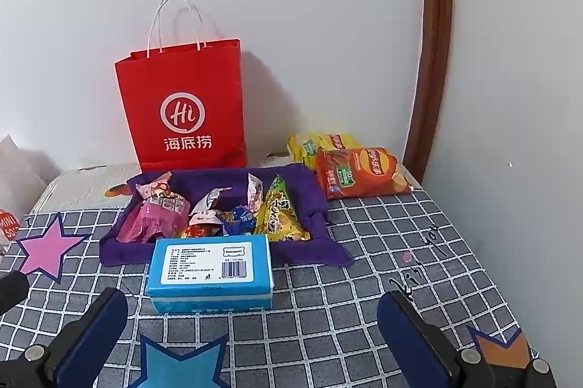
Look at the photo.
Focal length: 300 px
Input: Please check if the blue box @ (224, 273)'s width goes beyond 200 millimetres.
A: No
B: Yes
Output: A: No
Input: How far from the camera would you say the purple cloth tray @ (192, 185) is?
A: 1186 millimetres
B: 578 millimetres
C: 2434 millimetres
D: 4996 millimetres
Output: B: 578 millimetres
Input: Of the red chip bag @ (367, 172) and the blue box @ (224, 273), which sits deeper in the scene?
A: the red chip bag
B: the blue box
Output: A: the red chip bag
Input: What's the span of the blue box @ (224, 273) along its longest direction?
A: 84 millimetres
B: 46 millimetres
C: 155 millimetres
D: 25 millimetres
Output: C: 155 millimetres
